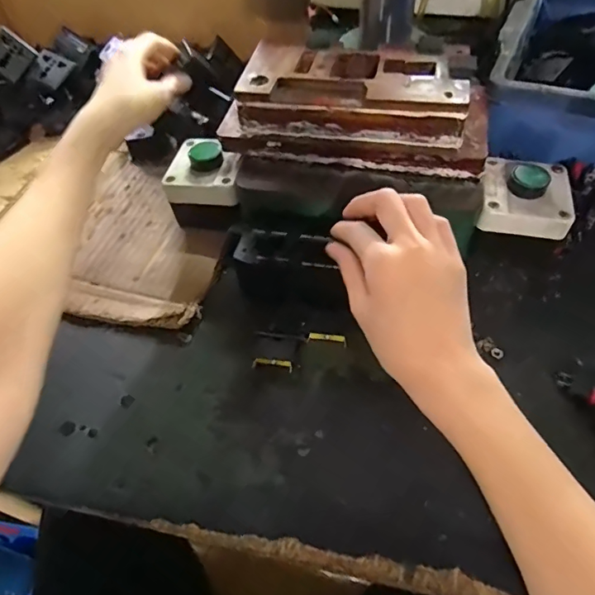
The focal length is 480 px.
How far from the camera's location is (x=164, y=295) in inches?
15.83

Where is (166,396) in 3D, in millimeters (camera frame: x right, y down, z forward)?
(-96, 73, 350)

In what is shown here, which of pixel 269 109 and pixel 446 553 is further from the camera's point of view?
pixel 269 109

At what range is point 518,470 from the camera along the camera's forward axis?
0.856 feet

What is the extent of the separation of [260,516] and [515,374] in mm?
200

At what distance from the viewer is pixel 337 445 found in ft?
1.053

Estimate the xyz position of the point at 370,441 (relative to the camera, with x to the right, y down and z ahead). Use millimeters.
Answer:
(49, 97, 320)

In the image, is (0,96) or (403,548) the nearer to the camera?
(403,548)

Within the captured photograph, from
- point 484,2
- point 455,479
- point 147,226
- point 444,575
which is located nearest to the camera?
point 444,575

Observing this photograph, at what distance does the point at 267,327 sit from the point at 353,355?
6.9 centimetres

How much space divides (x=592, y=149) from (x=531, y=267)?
0.112m

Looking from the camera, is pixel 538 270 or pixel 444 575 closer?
pixel 444 575

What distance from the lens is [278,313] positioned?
366 millimetres

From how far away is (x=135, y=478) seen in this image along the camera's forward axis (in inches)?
12.39

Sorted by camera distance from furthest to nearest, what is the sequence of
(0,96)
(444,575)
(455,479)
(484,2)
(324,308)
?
(484,2) → (0,96) → (324,308) → (455,479) → (444,575)

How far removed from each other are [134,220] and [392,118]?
25.5 cm

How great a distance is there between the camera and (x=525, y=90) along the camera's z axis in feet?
1.253

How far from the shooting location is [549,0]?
0.507 m

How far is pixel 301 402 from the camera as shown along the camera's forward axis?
0.340 metres

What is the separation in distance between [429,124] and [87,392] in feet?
1.065

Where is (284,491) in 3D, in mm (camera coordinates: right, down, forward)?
(-8, 123, 303)

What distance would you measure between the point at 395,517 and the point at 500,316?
0.176 meters

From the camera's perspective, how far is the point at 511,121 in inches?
15.89
